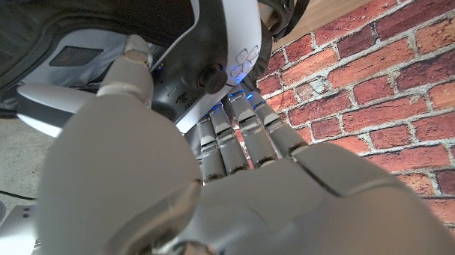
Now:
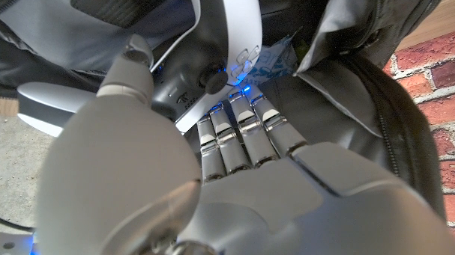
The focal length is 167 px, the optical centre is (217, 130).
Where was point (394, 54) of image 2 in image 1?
[313, 32]
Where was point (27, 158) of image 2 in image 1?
[24, 157]
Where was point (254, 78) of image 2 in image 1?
hidden
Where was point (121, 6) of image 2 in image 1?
[77, 59]
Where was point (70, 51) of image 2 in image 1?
[50, 81]
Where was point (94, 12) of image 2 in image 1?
[62, 64]
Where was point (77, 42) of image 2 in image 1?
[54, 77]
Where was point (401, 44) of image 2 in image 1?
[313, 25]
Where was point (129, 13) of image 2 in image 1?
[83, 60]
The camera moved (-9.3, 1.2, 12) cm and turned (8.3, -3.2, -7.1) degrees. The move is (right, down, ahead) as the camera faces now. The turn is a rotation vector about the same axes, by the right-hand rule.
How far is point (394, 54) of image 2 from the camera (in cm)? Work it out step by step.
Same point in image 1: (313, 32)
Lens distortion: small, but non-square pixels can throw off triangulation
Depth ~ 43.9 cm
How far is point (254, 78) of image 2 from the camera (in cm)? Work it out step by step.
Same point in image 1: hidden, so can't triangulate
Depth ~ 24.4 cm
